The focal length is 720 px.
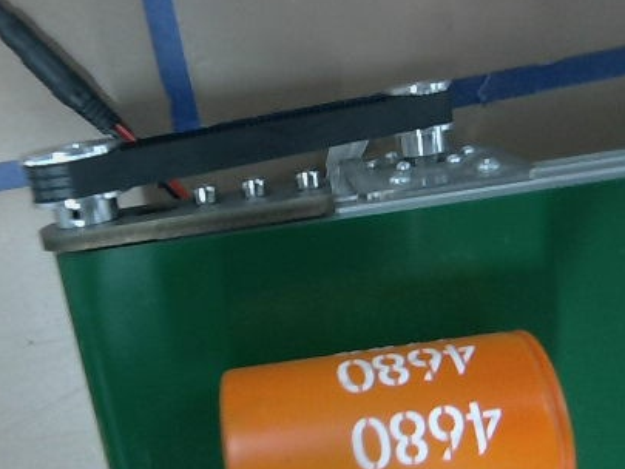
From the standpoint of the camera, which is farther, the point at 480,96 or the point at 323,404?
the point at 480,96

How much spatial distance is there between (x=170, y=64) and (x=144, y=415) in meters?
0.120

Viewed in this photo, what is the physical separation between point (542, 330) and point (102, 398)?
127mm

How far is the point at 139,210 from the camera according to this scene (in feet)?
0.664

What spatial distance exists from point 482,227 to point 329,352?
0.179 feet

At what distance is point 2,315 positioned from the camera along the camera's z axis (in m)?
0.269

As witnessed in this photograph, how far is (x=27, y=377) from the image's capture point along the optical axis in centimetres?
27.6

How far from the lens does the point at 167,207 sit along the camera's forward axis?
0.201m

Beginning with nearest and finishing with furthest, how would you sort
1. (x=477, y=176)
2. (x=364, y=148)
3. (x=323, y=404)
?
(x=323, y=404), (x=477, y=176), (x=364, y=148)

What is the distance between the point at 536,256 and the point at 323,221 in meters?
0.059

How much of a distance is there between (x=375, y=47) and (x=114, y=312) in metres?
0.128

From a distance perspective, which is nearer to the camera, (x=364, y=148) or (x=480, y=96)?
(x=364, y=148)

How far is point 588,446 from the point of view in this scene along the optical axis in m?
0.214

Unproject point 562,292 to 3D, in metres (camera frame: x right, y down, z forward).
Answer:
(0.069, 0.016, 0.202)

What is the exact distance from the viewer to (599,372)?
209mm

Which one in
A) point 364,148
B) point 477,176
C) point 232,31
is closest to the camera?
point 477,176

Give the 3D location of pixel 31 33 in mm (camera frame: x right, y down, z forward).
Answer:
(-95, -68, 239)

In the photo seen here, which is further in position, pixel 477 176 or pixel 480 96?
pixel 480 96

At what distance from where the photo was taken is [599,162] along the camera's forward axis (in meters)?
0.200

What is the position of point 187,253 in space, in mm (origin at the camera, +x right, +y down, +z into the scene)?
(-34, 5, 191)

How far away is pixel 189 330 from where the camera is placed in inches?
7.80

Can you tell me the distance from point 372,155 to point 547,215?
2.26 inches

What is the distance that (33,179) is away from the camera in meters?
0.186
